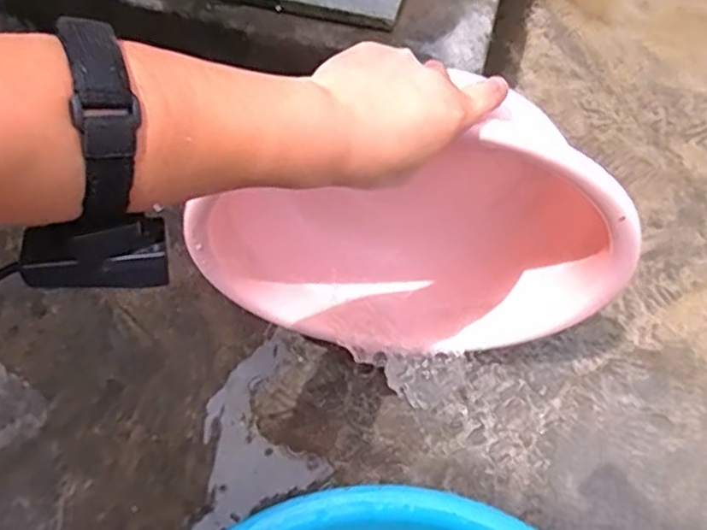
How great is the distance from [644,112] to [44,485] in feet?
2.993

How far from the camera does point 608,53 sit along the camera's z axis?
1056 mm

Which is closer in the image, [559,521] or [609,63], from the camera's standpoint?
[559,521]

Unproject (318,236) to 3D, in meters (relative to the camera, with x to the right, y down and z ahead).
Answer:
(-0.037, -0.030, 0.718)

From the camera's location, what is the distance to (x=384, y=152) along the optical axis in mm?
365

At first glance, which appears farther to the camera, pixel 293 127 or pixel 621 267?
pixel 621 267

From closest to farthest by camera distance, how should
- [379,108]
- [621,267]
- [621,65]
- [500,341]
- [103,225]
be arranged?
[103,225]
[379,108]
[621,267]
[500,341]
[621,65]

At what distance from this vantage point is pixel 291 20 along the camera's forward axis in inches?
31.19

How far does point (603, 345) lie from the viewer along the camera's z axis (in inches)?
31.56

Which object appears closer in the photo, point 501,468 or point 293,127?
point 293,127

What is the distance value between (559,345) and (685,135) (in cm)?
39.7

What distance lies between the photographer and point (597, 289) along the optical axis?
0.587m

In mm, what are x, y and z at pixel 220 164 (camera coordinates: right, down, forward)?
(-63, -47, 320)

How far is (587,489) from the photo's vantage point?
71.3 centimetres

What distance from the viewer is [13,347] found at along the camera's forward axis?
773mm

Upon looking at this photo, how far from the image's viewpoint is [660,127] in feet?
3.205

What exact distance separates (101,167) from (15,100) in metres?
0.043

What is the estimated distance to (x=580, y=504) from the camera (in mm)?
705

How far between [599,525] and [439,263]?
0.311 m

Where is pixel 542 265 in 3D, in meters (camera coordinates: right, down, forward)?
(0.178, 0.000, 0.645)

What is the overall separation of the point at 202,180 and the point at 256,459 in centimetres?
47.4

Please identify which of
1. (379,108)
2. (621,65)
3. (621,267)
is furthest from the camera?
(621,65)

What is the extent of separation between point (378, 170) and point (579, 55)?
80.6 cm
